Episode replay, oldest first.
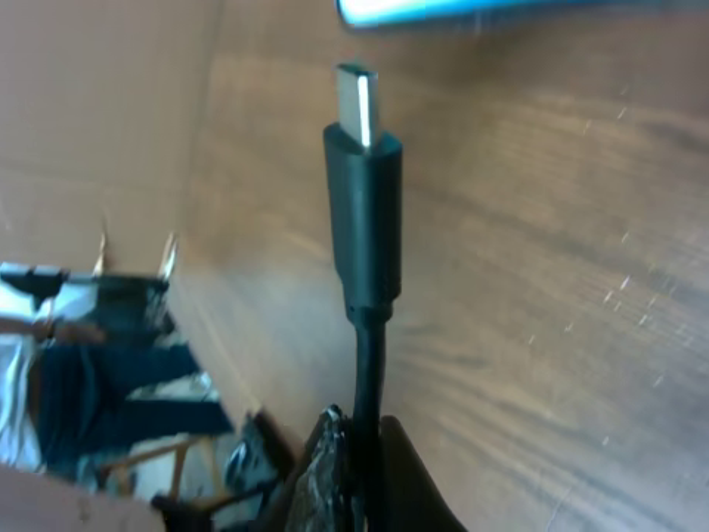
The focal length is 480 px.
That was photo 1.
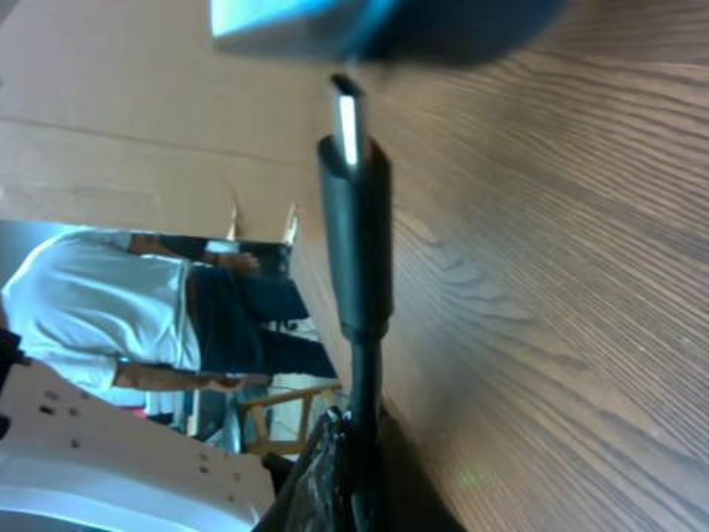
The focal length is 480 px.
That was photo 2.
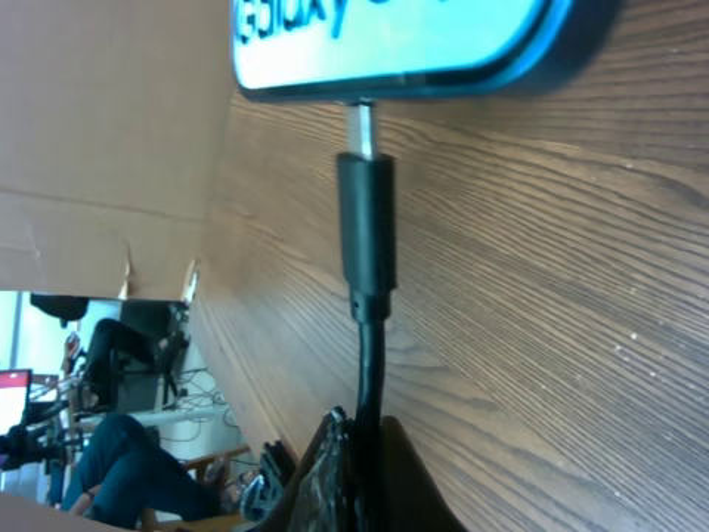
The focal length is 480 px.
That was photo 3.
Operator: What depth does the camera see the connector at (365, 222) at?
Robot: 82 millimeters
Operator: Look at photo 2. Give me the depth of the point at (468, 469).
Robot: 375 millimeters
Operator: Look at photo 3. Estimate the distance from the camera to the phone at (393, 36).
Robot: 51 millimeters
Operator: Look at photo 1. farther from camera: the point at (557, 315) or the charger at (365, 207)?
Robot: the point at (557, 315)
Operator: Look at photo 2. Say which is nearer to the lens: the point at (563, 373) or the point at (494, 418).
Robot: the point at (563, 373)
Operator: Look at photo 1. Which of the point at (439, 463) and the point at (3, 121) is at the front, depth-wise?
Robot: the point at (439, 463)
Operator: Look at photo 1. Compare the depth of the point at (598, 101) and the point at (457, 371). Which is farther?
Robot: the point at (457, 371)
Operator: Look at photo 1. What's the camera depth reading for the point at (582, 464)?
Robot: 245 millimeters
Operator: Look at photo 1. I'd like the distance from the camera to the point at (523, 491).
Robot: 272 millimeters
